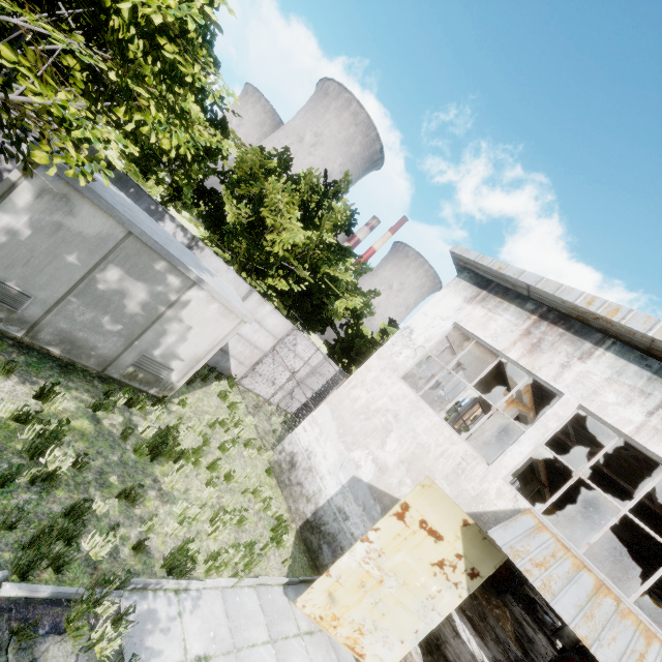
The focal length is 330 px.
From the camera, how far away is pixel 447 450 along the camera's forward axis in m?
9.01

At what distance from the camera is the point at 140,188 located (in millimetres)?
9680

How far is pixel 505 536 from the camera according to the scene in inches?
253

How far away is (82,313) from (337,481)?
26.4ft

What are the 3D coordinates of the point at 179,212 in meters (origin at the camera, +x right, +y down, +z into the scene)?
(-8.31, -6.49, 18.14)

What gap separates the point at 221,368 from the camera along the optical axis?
570 inches

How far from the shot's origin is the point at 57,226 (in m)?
6.27

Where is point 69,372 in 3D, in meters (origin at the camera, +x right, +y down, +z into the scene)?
(-5.85, 0.94, 7.41)

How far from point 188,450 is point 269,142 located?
83.2m

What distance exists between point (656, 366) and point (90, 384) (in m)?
13.1

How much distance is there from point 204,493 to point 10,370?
15.2ft

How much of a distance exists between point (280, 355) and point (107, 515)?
10434 mm

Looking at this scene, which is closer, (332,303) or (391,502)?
(391,502)

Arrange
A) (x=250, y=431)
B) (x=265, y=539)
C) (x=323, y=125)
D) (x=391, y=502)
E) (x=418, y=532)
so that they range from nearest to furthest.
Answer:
(x=418, y=532) < (x=265, y=539) < (x=391, y=502) < (x=250, y=431) < (x=323, y=125)

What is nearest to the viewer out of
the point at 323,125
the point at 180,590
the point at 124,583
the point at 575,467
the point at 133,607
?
the point at 133,607

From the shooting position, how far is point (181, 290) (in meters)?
8.03

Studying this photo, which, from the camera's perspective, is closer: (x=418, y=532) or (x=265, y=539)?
(x=418, y=532)

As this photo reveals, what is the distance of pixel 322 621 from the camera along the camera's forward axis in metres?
6.90

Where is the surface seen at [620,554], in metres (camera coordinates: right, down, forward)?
(27.01, 20.92, 30.92)

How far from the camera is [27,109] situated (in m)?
4.95

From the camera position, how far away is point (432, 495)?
682 centimetres

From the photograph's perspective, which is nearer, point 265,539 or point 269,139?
point 265,539

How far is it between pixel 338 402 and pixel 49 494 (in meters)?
7.94
